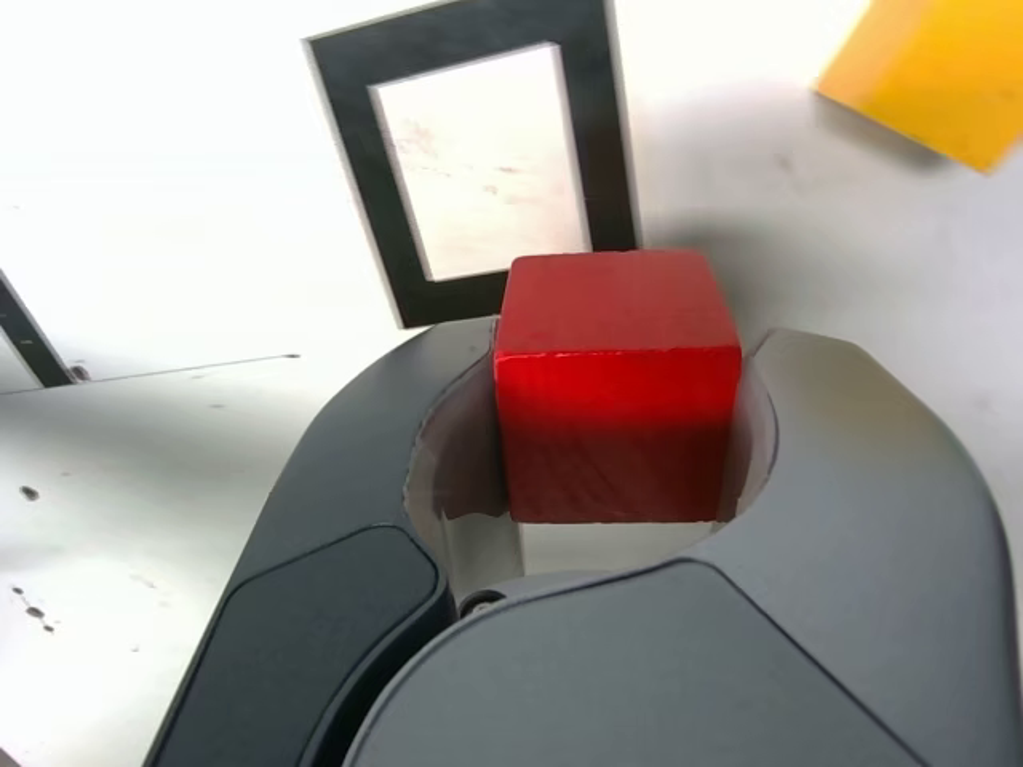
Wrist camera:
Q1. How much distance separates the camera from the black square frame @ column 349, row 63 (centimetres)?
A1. 20.3 cm

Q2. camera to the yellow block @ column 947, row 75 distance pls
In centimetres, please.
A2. 14.9 cm

